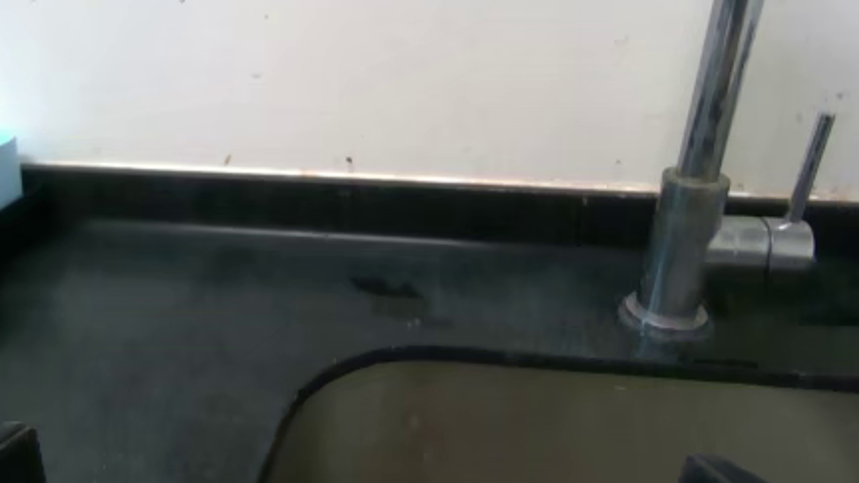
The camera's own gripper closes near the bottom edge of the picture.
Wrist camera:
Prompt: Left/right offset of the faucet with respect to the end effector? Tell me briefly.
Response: Roughly 7.8 in right for the faucet.

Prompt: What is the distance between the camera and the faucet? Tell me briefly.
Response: 15.2 in or so.

